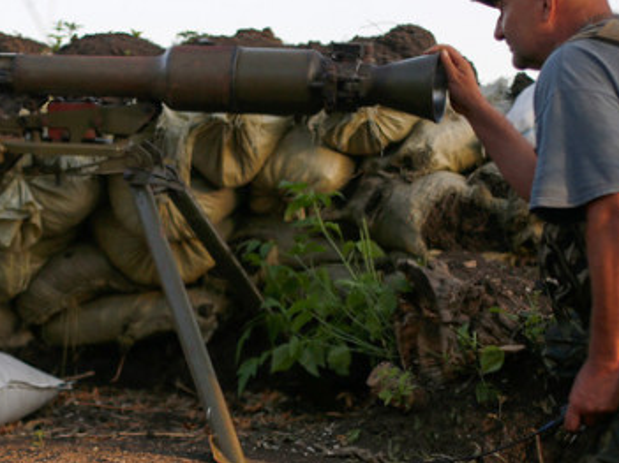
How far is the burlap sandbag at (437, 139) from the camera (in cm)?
391.8
